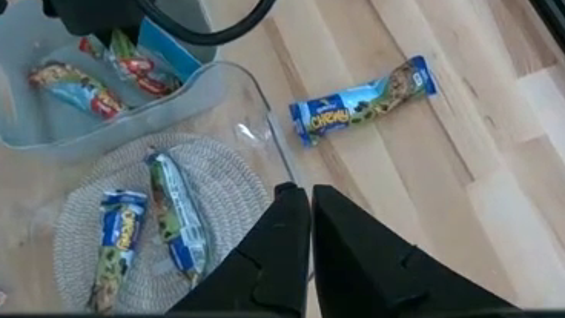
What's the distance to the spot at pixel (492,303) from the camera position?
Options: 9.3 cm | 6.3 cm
6.3 cm
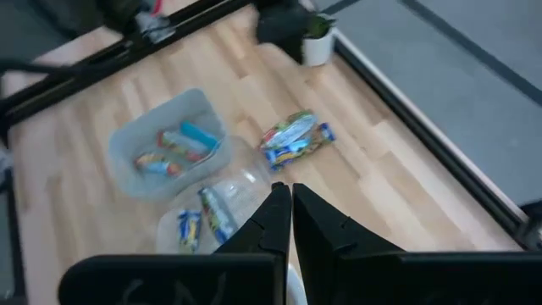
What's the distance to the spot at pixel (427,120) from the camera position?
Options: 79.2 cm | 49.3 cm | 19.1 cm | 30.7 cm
49.3 cm
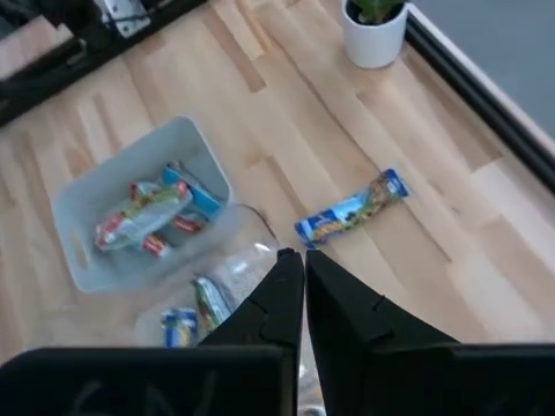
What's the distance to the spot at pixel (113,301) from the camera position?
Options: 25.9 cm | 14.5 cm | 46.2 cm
46.2 cm
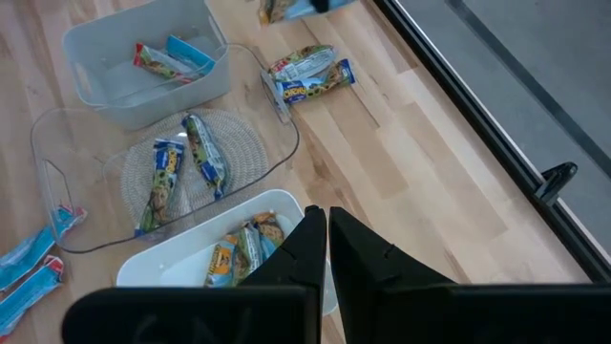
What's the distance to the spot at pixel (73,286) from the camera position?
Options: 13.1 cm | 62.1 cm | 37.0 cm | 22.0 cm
37.0 cm
